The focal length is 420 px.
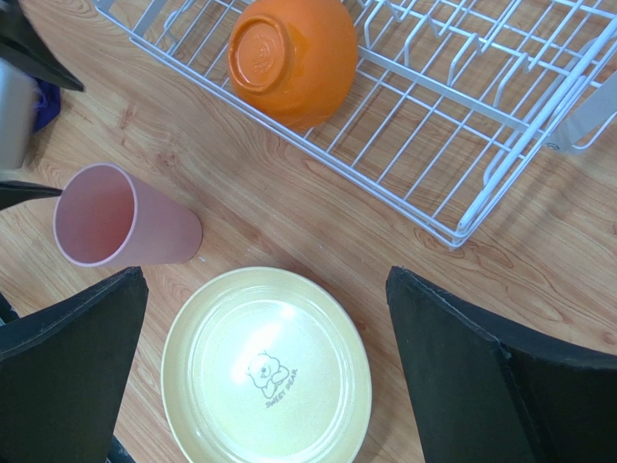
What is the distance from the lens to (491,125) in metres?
0.377

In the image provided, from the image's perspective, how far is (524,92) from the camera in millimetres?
365

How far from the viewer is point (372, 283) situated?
38.5 cm

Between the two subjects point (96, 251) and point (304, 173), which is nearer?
point (96, 251)

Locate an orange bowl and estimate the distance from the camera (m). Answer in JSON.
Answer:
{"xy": [295, 58], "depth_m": 0.306}

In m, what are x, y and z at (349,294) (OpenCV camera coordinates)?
(0.037, 0.058, 0.388)

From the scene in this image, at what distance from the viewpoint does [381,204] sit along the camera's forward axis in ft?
1.292

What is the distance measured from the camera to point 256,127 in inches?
17.36

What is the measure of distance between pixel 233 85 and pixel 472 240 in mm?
240

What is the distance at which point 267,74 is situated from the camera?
1.033ft

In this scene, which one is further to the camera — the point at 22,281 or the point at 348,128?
the point at 22,281

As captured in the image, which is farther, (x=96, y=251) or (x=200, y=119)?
(x=200, y=119)

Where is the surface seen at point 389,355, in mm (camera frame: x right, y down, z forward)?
(69, 108, 371)

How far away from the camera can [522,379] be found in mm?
72

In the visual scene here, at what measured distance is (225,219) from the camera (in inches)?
17.07

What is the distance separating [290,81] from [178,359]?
0.277 metres

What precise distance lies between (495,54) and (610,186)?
0.467ft

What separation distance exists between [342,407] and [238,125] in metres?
0.300
